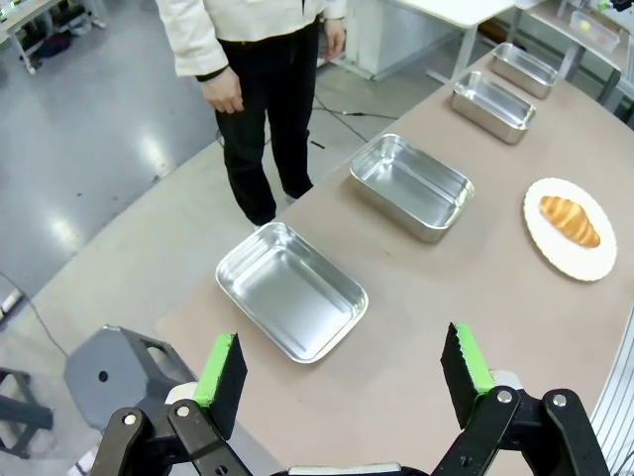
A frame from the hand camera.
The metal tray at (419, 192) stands 2 in high.
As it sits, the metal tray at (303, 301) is 2 in tall.
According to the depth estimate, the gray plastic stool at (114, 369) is 34 in from the camera.
